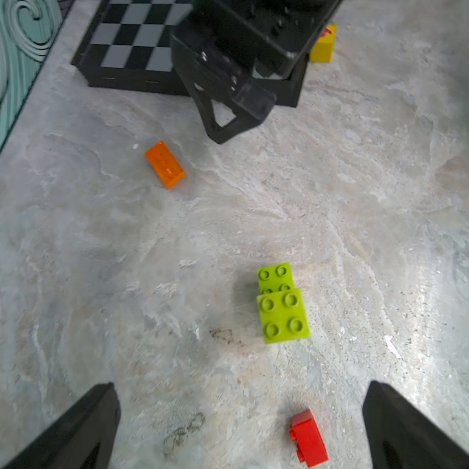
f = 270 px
**Is this statement false or true: the red lego brick at 303,431 is not to the left of the orange brick at 170,172?**
true

**Is the orange brick at 170,172 inside a full-height crop that spans from the image's left edge to the gripper?**
yes

**If you read the image row by row starting at the bottom edge, which of the orange brick at 170,172 or the red lego brick at 303,431 comes up first?**
the red lego brick

